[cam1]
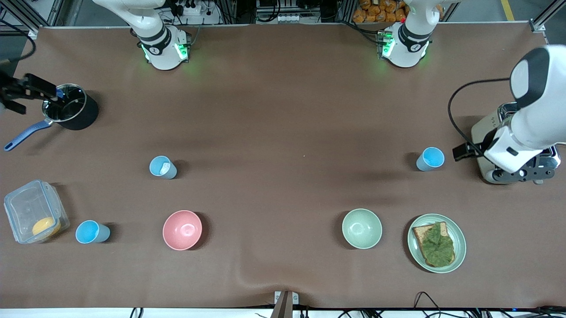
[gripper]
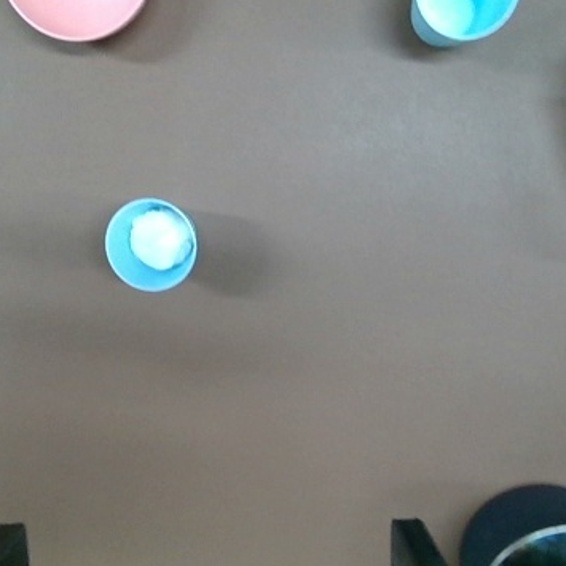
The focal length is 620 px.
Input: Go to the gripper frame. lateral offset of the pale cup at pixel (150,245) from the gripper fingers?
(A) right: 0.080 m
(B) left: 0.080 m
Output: (B) left: 0.080 m
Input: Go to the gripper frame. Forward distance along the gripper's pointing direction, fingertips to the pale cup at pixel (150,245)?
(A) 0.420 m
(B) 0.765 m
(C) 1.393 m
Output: (A) 0.420 m
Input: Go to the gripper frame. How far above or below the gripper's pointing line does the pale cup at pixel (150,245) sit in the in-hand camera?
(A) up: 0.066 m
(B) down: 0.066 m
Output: (A) up: 0.066 m
